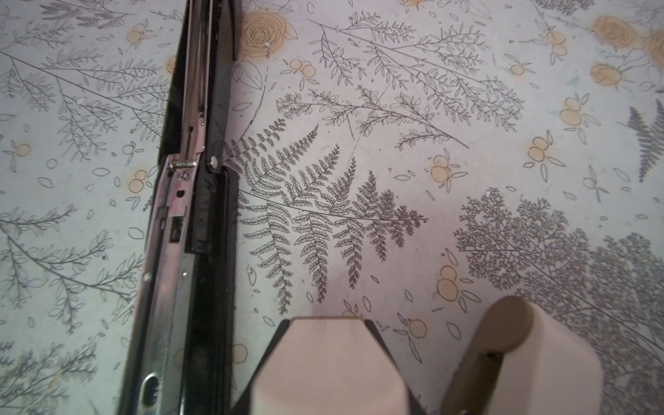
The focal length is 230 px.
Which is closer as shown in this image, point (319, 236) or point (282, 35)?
point (319, 236)

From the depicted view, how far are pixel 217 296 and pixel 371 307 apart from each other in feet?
0.25

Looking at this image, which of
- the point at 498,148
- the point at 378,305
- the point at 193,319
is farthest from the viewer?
the point at 498,148

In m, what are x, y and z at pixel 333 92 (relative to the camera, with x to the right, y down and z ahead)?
(0.004, -0.067, 0.153)

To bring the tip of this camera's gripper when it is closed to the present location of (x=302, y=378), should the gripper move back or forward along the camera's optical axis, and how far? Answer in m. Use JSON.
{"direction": "back", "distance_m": 0.027}

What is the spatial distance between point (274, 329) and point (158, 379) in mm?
47

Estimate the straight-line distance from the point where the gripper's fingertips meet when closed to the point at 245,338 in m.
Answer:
0.05

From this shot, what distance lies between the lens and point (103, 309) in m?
0.12

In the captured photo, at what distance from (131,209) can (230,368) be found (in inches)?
3.89

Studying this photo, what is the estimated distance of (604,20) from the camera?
0.17 meters

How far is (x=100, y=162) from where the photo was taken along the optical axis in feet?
0.46

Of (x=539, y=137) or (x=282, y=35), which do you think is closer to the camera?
(x=539, y=137)

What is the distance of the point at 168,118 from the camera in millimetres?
117

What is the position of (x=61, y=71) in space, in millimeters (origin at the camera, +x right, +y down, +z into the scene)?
(-183, -84, 159)

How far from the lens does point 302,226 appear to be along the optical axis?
129 millimetres

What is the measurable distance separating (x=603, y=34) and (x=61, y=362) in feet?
1.24

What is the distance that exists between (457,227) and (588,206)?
77 millimetres

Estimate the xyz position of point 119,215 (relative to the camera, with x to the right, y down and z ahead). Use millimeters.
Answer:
(-119, 7, 132)

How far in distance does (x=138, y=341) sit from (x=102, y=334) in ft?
0.16

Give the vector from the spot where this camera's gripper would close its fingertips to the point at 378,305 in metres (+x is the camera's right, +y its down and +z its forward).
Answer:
(0.027, -0.001, 0.024)

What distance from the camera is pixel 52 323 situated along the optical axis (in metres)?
0.12

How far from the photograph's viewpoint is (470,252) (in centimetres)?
12.5

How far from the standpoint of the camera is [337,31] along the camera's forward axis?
16.7 centimetres

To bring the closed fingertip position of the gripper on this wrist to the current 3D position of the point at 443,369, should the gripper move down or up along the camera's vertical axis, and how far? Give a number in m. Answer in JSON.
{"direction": "down", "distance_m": 0.024}

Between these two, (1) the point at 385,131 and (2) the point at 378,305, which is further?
(1) the point at 385,131

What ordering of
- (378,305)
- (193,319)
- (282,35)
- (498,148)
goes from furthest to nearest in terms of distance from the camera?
(282,35)
(498,148)
(378,305)
(193,319)

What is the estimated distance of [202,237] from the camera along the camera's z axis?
0.10 meters
